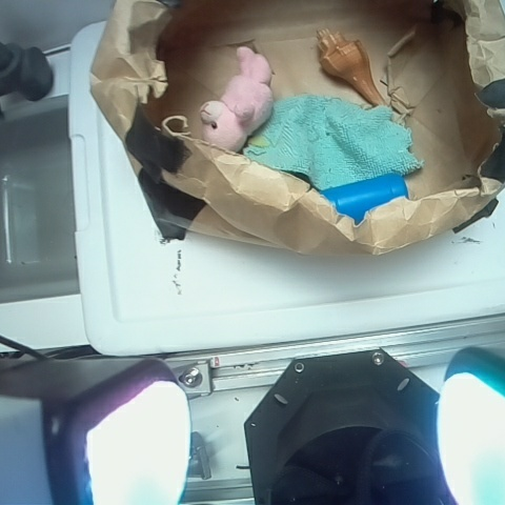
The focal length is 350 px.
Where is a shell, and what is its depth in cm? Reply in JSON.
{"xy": [347, 62], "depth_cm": 28.2}
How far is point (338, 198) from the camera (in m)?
0.272
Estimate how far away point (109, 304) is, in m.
0.291
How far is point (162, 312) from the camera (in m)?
0.292
